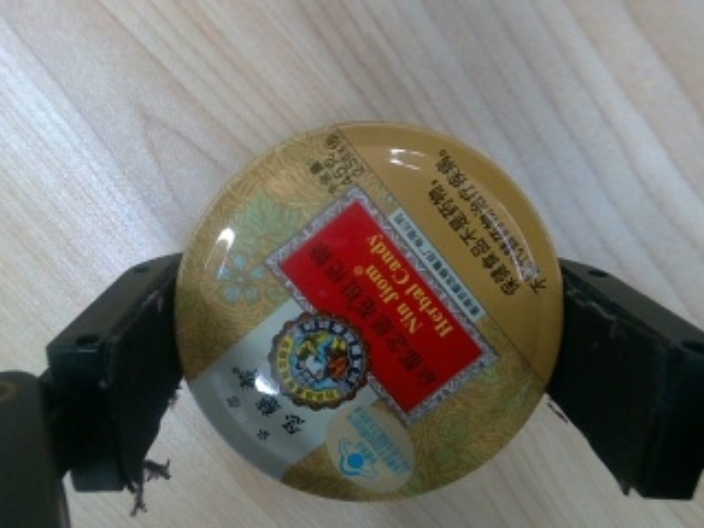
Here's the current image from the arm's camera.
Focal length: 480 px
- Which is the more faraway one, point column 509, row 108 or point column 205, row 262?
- Looks like point column 509, row 108.
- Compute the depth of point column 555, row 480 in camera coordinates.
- Depth: 5.7 in.
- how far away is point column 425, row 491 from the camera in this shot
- The camera is 3.5 in from point column 425, row 491.
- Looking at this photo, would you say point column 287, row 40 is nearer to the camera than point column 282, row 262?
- nope
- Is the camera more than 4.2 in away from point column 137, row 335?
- nope
